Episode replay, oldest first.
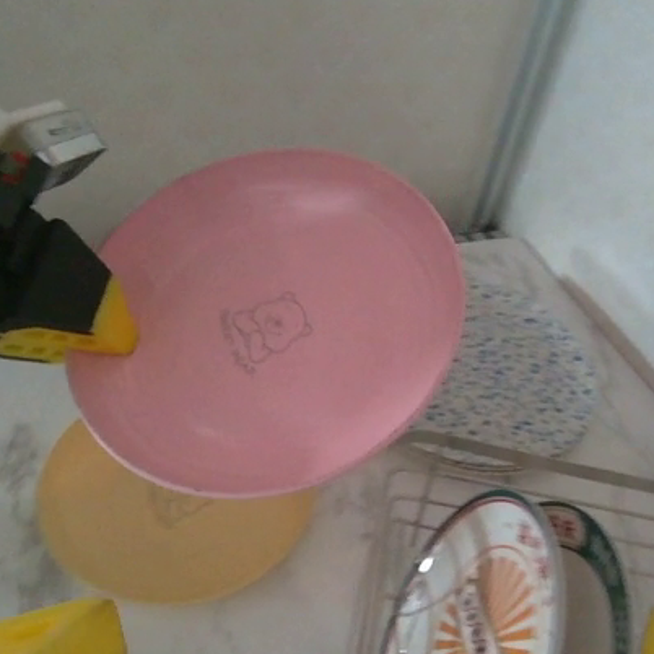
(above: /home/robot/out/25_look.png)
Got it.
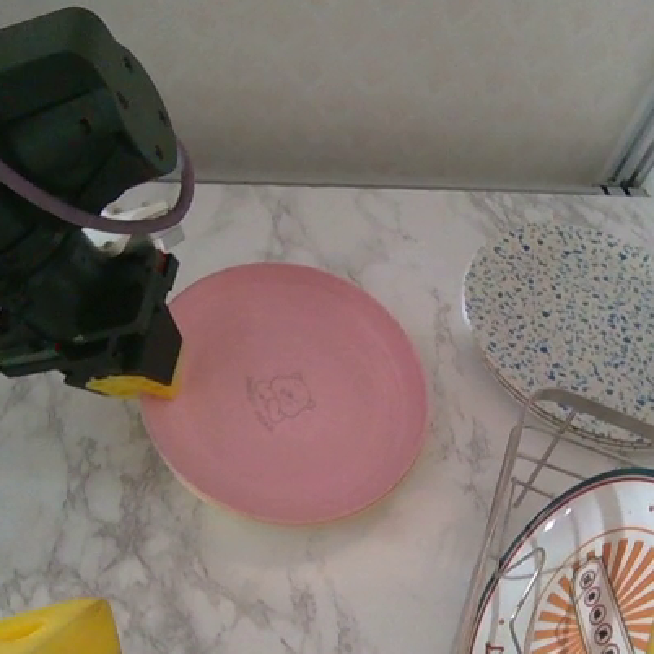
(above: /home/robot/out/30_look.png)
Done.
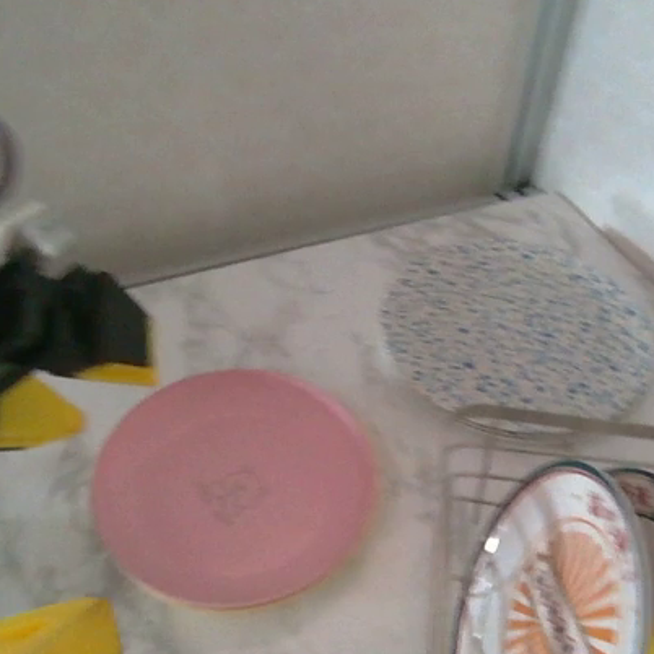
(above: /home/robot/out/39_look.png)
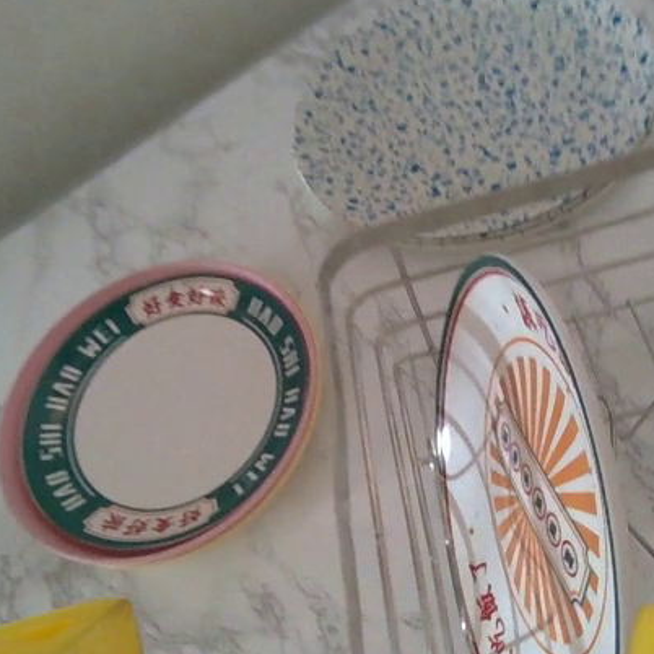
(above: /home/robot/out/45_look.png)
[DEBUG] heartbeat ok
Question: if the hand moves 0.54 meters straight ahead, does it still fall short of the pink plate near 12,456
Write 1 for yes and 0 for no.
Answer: 0

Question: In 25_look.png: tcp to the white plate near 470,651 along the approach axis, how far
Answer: Roughly 0.188 meters.

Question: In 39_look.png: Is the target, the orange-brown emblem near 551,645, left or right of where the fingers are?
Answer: Confirmed: right.

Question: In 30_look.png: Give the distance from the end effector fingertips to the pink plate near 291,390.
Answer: That's about 0.386 meters.

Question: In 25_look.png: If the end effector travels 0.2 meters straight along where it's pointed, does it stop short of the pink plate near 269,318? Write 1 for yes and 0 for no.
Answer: 1

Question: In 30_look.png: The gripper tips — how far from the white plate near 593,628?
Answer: roughly 0.270 meters

